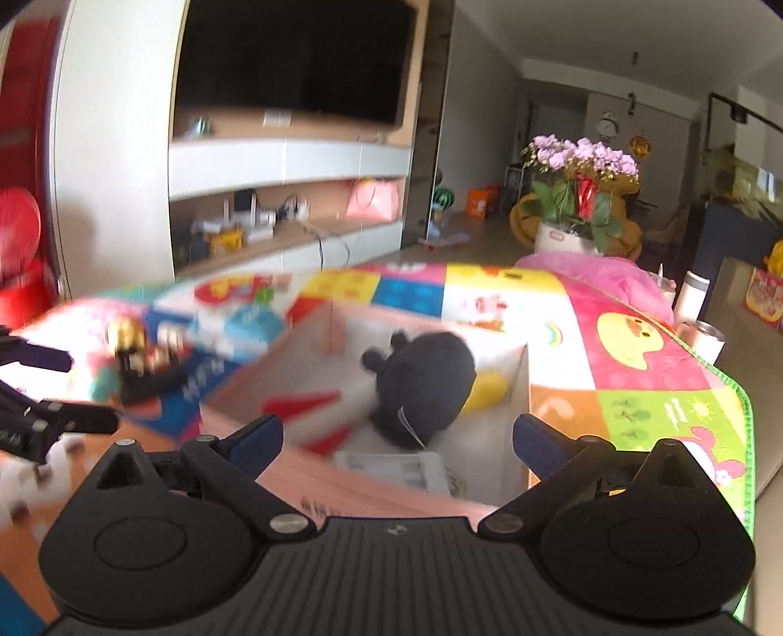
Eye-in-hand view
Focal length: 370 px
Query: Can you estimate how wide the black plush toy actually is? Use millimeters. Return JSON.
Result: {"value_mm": 79}
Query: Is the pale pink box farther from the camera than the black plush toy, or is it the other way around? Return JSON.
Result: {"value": "black plush toy"}
